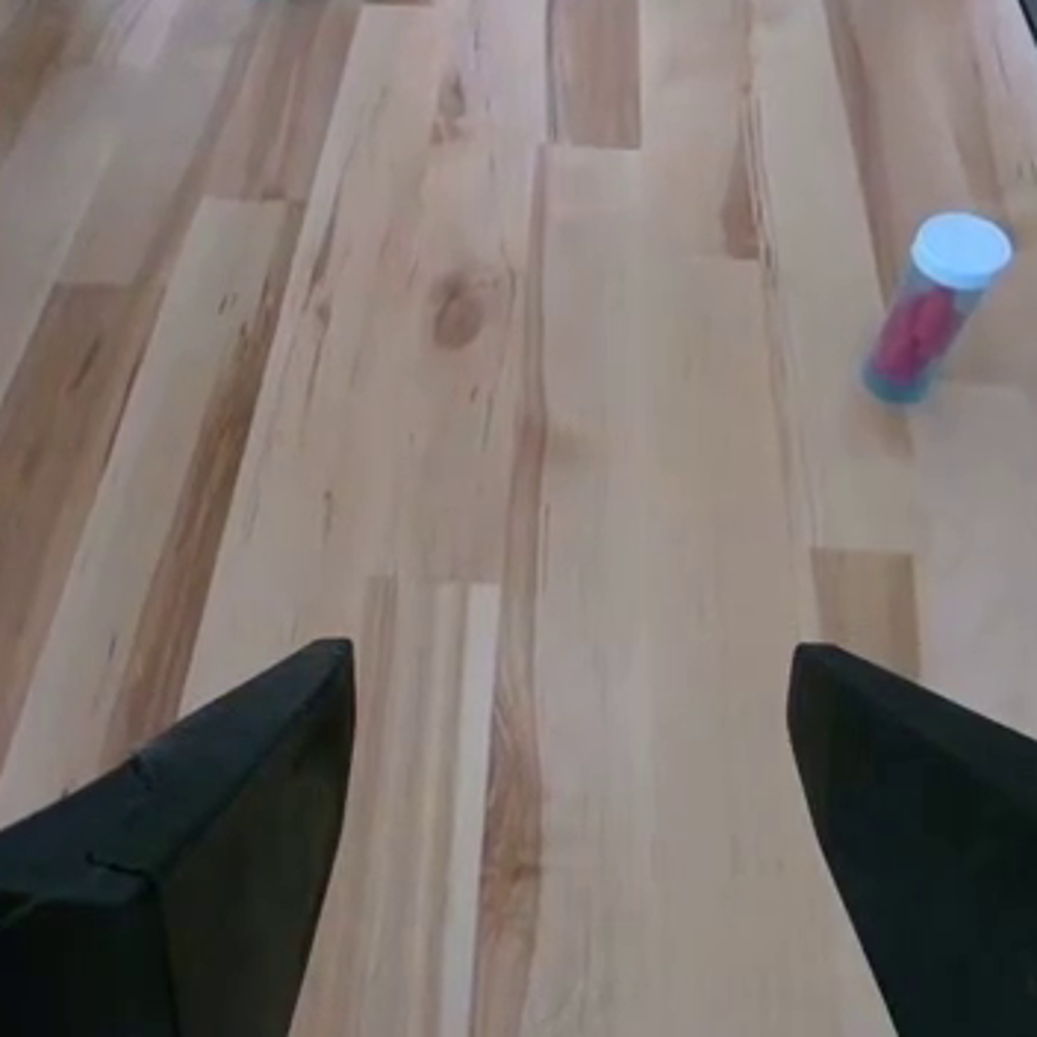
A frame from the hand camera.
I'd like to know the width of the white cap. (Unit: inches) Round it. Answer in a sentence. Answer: It's about 1 inch across.
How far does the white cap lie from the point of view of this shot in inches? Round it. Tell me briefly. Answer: Maybe 11 inches.
